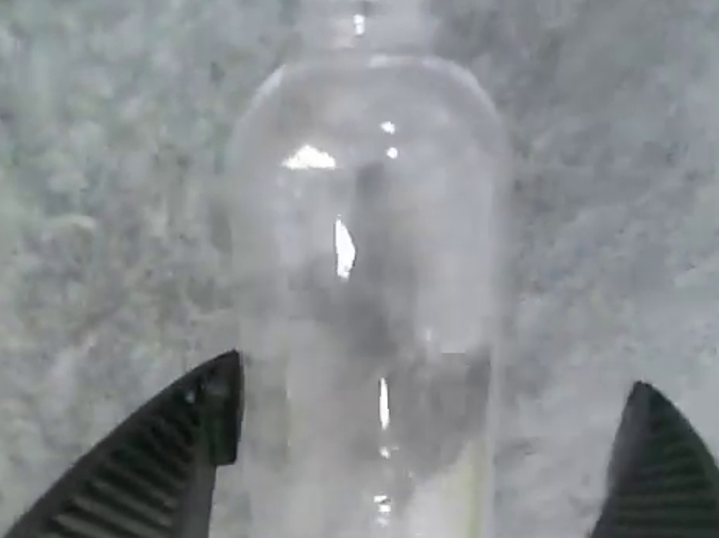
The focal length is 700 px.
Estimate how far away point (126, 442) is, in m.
0.10
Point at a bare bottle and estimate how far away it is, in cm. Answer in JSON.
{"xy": [363, 204], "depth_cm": 11.8}
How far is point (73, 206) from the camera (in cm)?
12.3
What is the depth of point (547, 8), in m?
0.12
